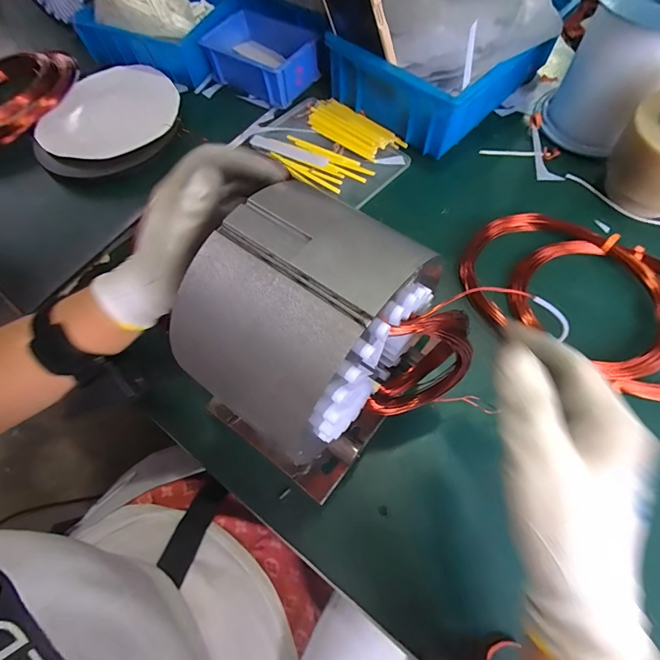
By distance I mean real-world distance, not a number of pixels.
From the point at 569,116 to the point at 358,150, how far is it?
0.258 meters

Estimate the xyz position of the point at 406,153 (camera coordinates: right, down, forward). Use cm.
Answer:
(9.9, -22.8, 49.6)

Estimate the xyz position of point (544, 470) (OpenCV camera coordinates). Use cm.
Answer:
(10.0, 6.6, 17.9)

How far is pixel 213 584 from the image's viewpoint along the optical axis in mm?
361

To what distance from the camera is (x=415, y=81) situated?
428 mm

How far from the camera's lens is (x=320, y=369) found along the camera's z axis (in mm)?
180

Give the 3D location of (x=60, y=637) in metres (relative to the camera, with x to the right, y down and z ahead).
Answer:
(-0.153, 0.175, 0.218)

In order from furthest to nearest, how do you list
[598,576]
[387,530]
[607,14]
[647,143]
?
[607,14] > [647,143] > [387,530] > [598,576]

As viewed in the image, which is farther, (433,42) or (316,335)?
(433,42)

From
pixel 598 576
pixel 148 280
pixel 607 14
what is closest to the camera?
pixel 598 576

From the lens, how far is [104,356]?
13.26 inches

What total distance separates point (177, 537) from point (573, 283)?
1.595ft

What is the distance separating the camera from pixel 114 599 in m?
0.263

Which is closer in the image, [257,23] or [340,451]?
[340,451]

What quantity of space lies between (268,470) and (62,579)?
15.4 centimetres

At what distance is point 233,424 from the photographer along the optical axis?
13.14 inches

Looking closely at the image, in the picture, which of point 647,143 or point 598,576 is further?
point 647,143

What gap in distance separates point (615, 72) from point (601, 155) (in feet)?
0.276

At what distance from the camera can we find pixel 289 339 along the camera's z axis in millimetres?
185

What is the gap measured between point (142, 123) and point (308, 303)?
1.479 feet

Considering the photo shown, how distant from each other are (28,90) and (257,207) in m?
0.595

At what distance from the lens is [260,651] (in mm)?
342

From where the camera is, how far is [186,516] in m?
0.408
